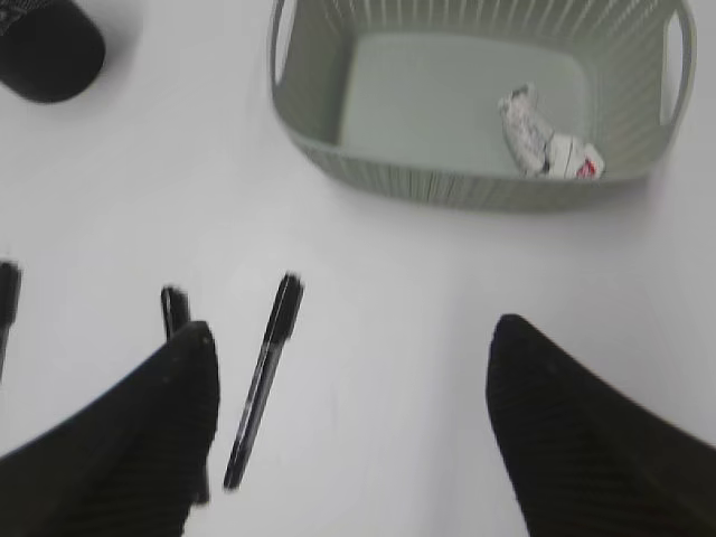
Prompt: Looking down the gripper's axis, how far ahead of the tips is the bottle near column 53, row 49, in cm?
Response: Still 28.4 centimeters.

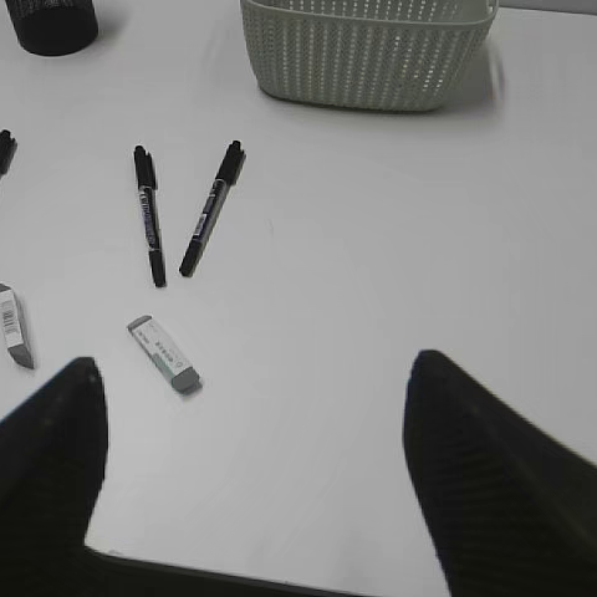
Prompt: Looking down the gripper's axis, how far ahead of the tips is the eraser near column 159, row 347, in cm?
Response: Still 21.9 centimeters.

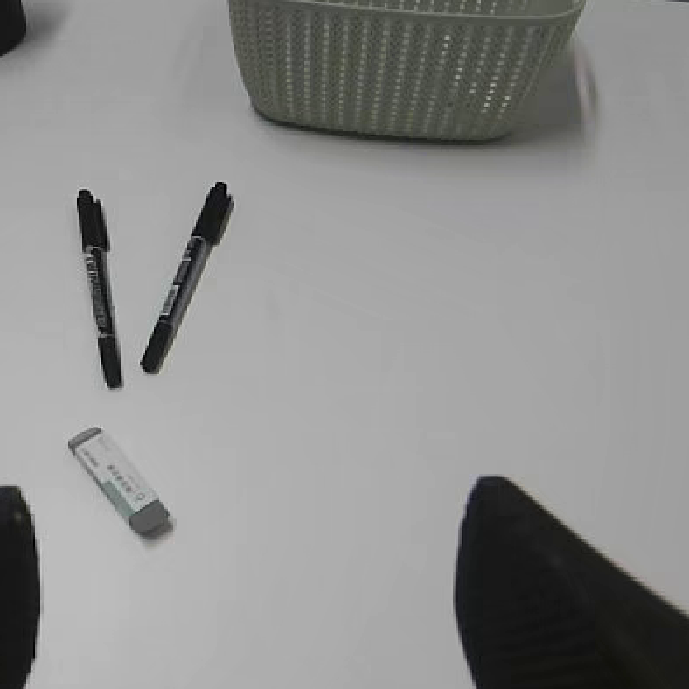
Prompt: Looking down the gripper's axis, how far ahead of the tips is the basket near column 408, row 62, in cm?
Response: Still 39.7 centimeters.

